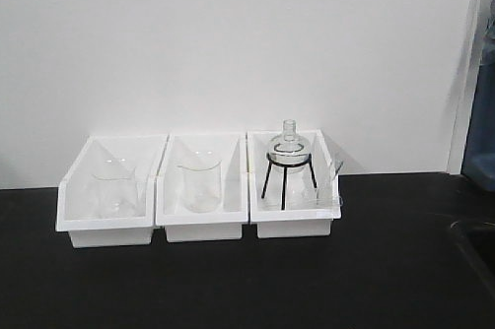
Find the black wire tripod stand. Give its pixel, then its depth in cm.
(285, 166), 86.7 cm
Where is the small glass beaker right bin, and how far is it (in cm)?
(327, 196), 84.0 cm
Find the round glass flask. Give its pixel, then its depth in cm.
(288, 153), 87.5 cm
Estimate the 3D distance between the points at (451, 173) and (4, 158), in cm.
94.5
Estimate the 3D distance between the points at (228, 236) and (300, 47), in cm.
38.5
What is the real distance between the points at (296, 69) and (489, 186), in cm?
45.6
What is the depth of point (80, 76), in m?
0.936
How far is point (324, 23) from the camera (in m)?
0.925
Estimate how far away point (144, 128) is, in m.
0.983
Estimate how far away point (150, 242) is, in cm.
84.1
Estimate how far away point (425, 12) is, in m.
0.936
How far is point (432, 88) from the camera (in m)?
0.998
